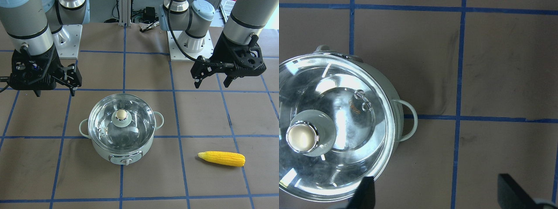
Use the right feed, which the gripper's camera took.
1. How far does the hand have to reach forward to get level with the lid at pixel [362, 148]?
21.6 cm forward.
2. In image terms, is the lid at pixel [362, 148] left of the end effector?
yes
